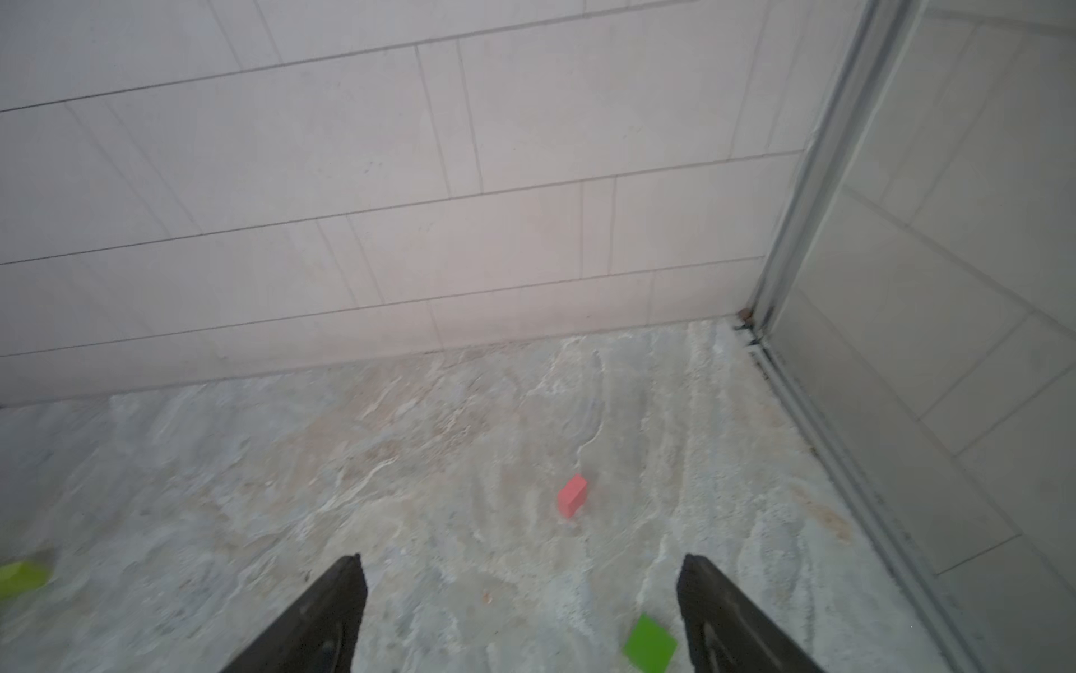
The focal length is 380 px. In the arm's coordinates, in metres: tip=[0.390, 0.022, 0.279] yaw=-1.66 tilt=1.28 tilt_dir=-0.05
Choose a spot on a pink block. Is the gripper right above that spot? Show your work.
Pink block: at (572, 494)
Spot straight below the gripper: below the image
Gap right in the image ≈ 0.025 m
Gap up in the image ≈ 0.145 m
Image right, in the arm's axes = (cos(yaw), sin(yaw)) = (cos(-1.66), sin(-1.66)) = (-0.089, -0.996)
Image up, in the arm's axes = (-sin(yaw), cos(yaw)) = (0.996, -0.089)
Move = gap right * image right + gap up * image up = 0.025 * (-0.089, -0.996) + 0.145 * (0.996, -0.089) = (0.142, -0.038) m
Target = tip + move = (0.390, 0.022) + (0.142, -0.038) = (0.532, -0.016) m
Distance to move = sqrt(0.142^2 + (-0.038)^2) = 0.147 m
Lined up (within 0.02 m)? 0.147 >= 0.02, so no
